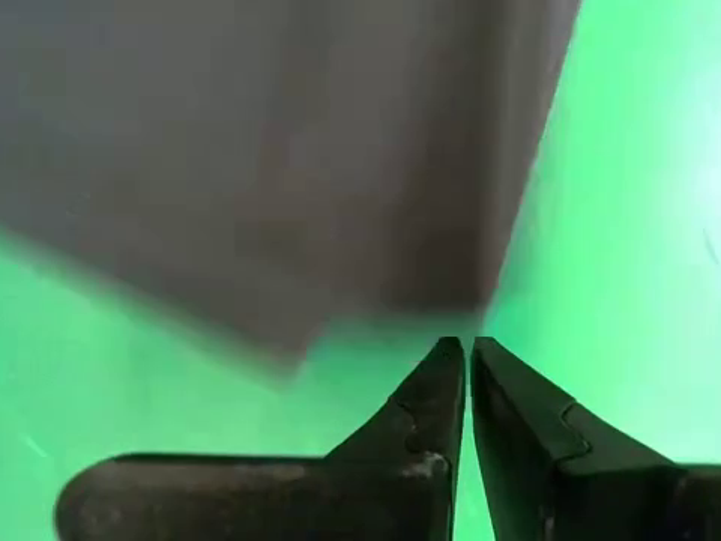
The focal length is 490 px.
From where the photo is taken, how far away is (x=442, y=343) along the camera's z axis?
3.96 inches

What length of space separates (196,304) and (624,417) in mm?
116

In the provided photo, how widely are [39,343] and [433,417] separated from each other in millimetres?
99

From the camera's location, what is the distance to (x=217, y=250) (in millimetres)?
118

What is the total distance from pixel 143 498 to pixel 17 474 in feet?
0.369

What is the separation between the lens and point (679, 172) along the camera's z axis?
118 millimetres

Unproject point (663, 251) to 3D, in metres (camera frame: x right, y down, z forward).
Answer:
(0.080, -0.005, 0.120)

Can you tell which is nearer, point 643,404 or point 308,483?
point 308,483

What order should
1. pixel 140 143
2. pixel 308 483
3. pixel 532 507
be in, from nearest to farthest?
pixel 308 483
pixel 532 507
pixel 140 143

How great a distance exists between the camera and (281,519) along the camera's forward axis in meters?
0.037

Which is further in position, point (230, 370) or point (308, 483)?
point (230, 370)

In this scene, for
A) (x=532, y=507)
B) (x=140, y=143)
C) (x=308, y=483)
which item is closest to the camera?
(x=308, y=483)

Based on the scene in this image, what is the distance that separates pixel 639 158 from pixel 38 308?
0.487 feet

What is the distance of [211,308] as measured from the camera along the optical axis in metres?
0.120

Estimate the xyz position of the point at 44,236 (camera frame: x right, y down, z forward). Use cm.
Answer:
(-7.1, -0.8, 11.6)

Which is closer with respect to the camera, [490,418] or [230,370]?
[490,418]

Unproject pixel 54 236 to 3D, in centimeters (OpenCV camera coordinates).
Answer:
(-6.8, -0.8, 11.6)

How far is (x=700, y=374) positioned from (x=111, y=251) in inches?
6.09

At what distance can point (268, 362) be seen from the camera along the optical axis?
122 mm

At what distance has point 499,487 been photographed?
7.8 centimetres

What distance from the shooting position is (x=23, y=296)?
11.7cm

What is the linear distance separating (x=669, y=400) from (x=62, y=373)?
0.156 meters

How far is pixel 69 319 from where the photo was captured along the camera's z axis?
0.119 metres
